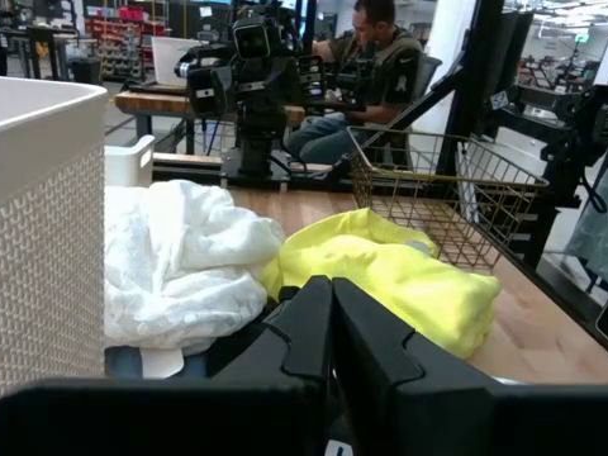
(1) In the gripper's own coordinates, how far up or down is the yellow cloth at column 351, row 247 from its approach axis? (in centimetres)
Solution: 10.2 down
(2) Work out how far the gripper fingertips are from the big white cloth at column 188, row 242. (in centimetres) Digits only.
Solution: 29.8
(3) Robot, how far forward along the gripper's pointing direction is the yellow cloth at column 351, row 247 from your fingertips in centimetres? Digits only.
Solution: 28.9
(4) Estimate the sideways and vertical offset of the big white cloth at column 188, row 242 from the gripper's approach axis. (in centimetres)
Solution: 11.1 to the left, 8.7 down
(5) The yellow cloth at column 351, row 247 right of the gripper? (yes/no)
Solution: yes
